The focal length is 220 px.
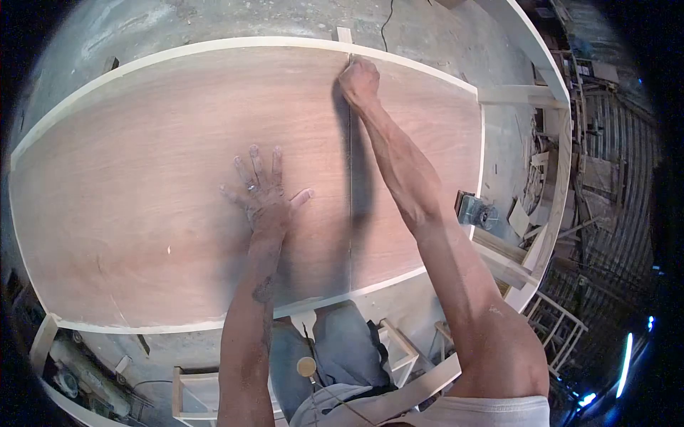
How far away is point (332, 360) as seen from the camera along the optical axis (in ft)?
1.537

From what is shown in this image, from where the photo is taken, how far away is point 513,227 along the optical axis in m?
2.166

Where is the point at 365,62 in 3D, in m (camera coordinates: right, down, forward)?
(0.054, -0.286, 0.323)

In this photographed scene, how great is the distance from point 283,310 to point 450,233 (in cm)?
45.3

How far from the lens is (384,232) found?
1.796 ft

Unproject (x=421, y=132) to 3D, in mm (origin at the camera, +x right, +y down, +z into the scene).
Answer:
(216, -217, 488)

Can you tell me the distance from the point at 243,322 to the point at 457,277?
0.248 metres

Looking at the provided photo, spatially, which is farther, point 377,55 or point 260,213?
point 377,55

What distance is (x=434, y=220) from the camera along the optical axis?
25.7 cm

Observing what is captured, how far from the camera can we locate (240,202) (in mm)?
365

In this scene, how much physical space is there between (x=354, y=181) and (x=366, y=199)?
0.054 m

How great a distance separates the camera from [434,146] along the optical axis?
0.521m

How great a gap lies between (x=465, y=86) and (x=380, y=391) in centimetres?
93.1

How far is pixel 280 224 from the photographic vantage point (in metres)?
0.356

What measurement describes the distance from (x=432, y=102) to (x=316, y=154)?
1.175ft

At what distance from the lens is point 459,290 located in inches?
6.99

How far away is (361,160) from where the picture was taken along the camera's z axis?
1.517ft

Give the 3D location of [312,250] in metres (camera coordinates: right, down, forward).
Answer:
(-0.051, 0.070, 0.479)

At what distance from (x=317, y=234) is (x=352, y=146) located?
0.668 feet
